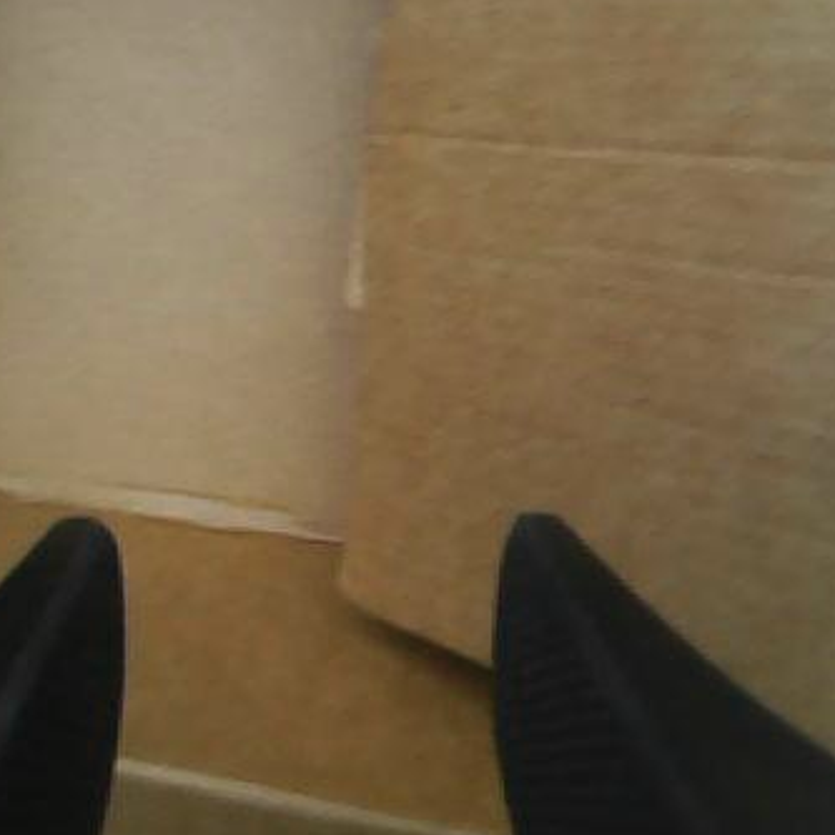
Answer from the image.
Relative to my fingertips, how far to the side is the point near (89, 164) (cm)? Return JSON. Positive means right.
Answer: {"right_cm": -5.1}
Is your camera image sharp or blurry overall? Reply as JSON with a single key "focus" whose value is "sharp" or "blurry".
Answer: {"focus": "blurry"}
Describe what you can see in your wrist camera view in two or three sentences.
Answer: The view is filled with overlapping flat pieces or flaps of cardboard, with a paler one at the upper left and a browner one with creases on the right. Two dark gripper fingers reach in from the bottom left and bottom right, and nothing is held between their tips.
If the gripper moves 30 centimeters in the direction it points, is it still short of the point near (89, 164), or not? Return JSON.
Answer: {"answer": false}
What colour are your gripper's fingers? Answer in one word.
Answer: Black
